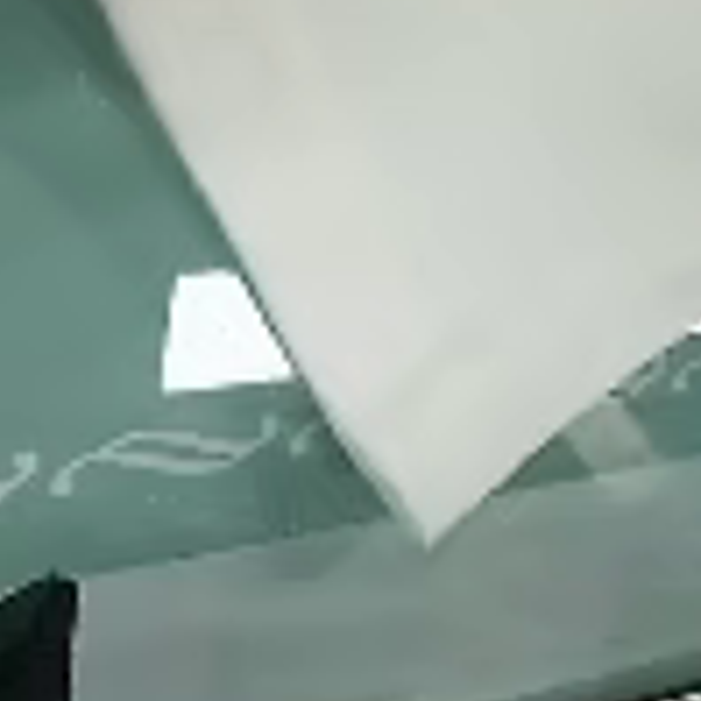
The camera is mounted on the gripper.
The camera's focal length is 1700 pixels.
<question>Which of these two is further from the camera: the surface at [435, 640], the surface at [485, 279]?</question>
<answer>surface at [435, 640]</answer>
<question>Work out how far the surface at [485, 279] is from the surface at [223, 364]. Report lengths in cm.</question>
<answer>4.0</answer>
<question>Find the distance between the surface at [31, 357] and the camera. Report lengths in cm.</question>
<answer>21.9</answer>
<question>Estimate the camera's range to the surface at [407, 109]. Report lengths in cm.</question>
<answer>22.6</answer>
